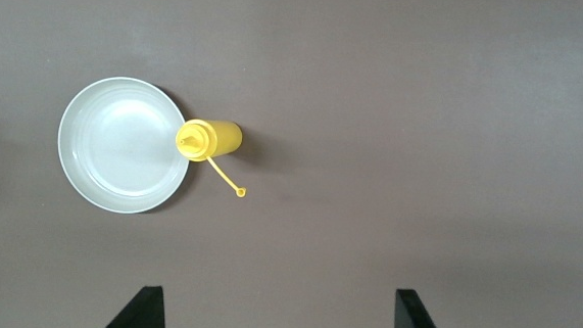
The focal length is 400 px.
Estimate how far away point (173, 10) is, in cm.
57.3
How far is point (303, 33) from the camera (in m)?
0.564
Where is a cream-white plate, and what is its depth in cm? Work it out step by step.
Location: (124, 162)
Opposite edges: (114, 78), (130, 212)
Apparent size = √((130 − 114)² + (212 − 78)²) = 135 px
Real size ≈ 19.6 cm
Depth = focal length × real size ÷ apparent size = 400 × 19.6 ÷ 135 = 58.1 cm
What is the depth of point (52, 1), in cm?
58.2
